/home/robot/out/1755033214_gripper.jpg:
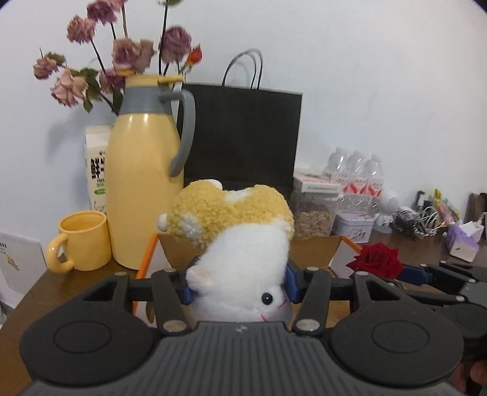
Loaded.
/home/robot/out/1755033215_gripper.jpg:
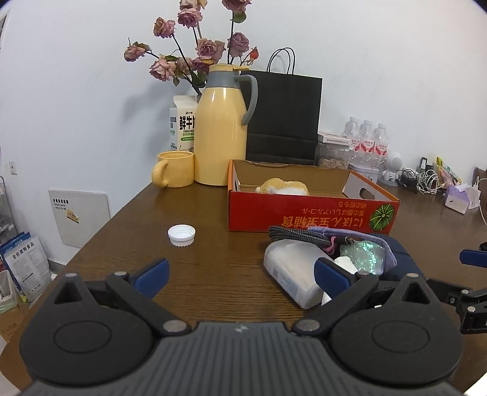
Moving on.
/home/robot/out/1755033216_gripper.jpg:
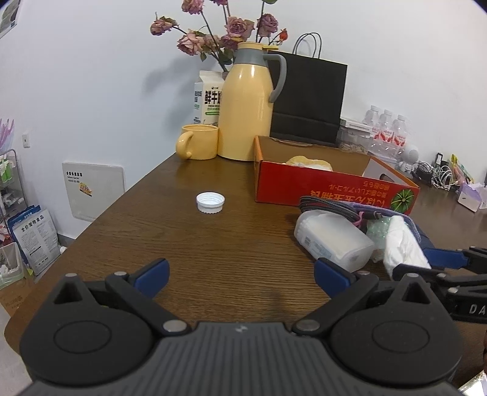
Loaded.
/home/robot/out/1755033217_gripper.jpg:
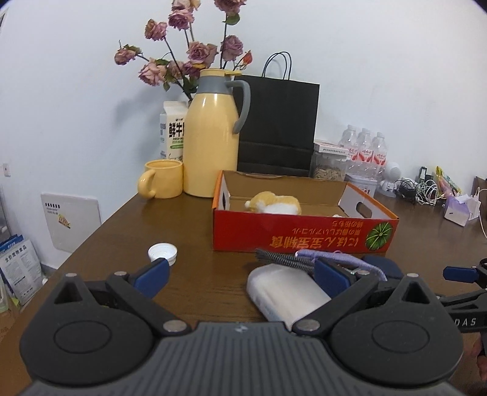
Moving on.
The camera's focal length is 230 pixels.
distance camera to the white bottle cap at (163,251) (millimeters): 299
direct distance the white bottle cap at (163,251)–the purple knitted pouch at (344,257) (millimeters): 236
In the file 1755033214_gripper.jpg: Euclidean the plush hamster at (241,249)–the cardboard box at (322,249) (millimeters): 312
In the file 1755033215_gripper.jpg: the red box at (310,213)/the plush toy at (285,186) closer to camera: red box
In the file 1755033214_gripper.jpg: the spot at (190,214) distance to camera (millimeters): 140
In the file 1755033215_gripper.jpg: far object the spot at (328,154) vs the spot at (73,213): spot at (73,213)
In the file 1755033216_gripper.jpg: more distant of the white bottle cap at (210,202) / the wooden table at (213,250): white bottle cap
